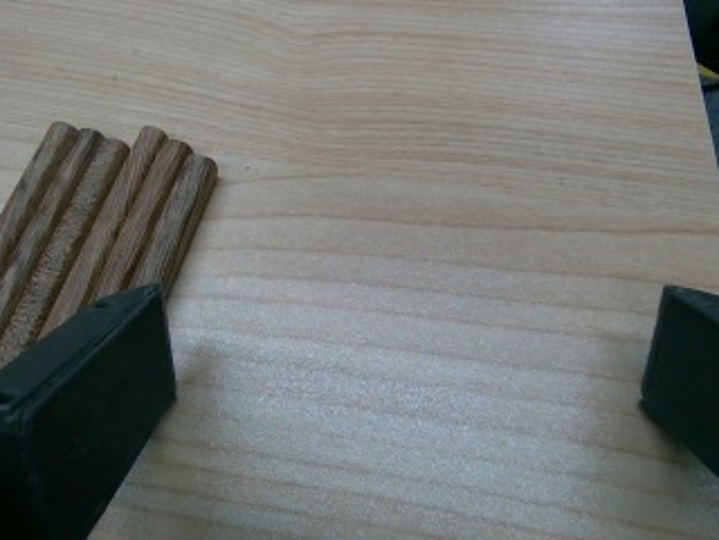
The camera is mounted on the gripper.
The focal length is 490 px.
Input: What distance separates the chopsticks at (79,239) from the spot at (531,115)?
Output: The distance from the chopsticks at (79,239) to the spot at (531,115) is 4.5 in.
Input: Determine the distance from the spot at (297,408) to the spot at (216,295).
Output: Measured in 3D, the distance from the spot at (297,408) to the spot at (216,295) is 1.2 in.
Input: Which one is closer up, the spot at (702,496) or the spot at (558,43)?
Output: Comparing how far the spot at (702,496) and the spot at (558,43) are from the camera, the nearer is the spot at (702,496).
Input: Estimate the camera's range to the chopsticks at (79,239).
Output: Measured from the camera, the chopsticks at (79,239) is 4.1 in away.
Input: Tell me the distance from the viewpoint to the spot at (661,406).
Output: From the lens, the spot at (661,406) is about 3.2 in away.
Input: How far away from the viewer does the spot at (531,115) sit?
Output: The spot at (531,115) is at a depth of 5.0 in.
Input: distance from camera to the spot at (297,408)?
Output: The spot at (297,408) is at a depth of 3.7 in.
